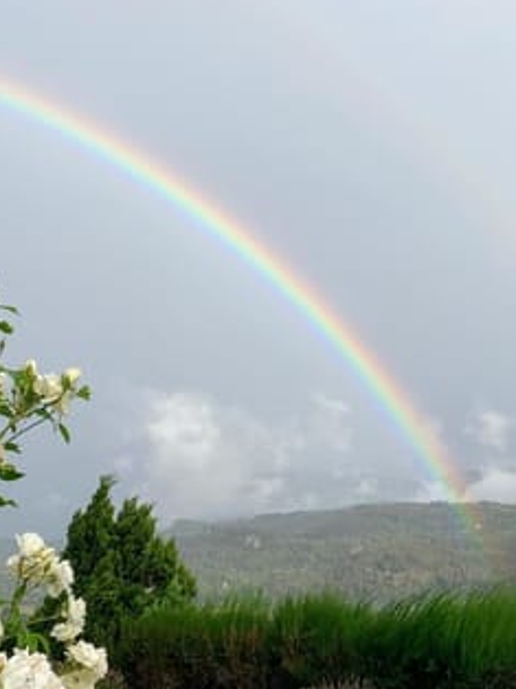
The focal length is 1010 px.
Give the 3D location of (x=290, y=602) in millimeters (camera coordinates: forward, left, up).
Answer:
(11432, -380, -2979)

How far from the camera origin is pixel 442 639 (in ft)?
31.7

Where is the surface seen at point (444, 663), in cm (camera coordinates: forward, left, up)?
(960, -181, -310)

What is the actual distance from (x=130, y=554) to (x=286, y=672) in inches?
174

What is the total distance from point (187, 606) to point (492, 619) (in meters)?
4.27

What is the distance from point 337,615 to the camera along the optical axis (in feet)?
35.7

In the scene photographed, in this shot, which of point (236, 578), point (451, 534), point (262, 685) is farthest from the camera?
point (451, 534)

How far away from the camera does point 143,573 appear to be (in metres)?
14.5

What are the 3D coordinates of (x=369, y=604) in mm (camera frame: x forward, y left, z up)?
(10980, -1238, -2882)

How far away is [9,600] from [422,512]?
55859mm

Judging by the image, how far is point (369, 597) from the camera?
36.6ft

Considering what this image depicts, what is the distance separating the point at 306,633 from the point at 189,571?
4.65 m

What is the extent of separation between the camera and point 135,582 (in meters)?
14.4

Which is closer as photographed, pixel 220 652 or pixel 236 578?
pixel 220 652

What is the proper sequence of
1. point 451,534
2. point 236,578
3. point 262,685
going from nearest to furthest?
1. point 262,685
2. point 236,578
3. point 451,534

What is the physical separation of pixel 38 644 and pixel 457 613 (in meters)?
8.13

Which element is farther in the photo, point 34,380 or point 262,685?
point 262,685

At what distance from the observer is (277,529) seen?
55212 mm

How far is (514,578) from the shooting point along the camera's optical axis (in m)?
10.6

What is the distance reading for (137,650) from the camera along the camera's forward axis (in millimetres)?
11696

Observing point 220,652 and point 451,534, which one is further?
point 451,534

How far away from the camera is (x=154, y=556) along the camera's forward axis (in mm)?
14621

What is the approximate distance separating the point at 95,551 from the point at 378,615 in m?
5.44
